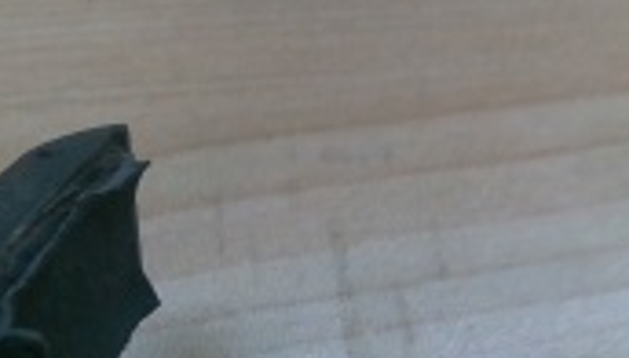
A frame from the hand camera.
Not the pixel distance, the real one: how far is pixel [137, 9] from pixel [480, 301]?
84 mm
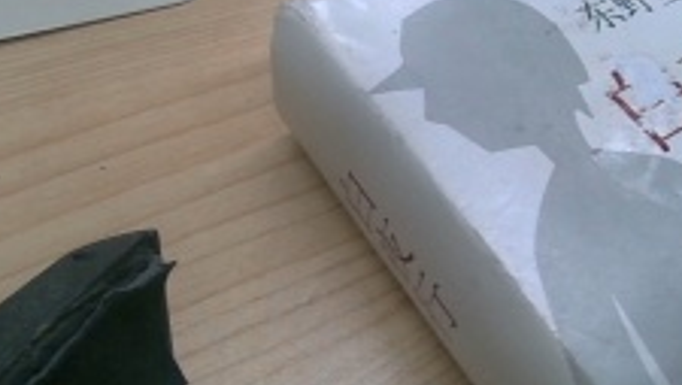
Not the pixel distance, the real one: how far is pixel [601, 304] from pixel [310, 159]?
78 mm
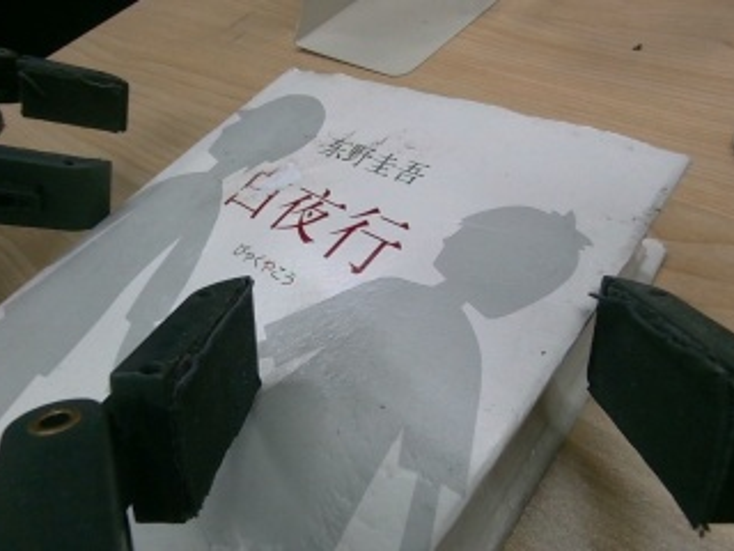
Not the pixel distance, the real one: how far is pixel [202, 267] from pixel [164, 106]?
203 mm
